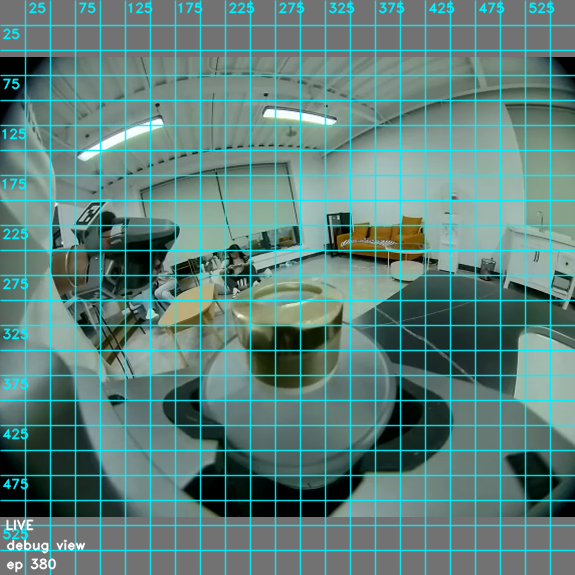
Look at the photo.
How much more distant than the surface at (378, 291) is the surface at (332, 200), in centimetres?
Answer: 209 cm farther.
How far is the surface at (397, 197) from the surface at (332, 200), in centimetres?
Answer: Looks like 193 cm.
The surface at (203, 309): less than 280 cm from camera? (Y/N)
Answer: Y.
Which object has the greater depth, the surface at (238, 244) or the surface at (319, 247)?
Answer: The surface at (319, 247) is further away.
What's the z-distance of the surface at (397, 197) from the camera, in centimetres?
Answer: Looks like 220 cm.
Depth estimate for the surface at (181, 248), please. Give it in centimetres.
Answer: Roughly 303 cm.
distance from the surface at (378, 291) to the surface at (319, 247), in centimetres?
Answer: About 276 cm.
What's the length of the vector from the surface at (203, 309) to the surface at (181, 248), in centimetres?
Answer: I get 268 cm.
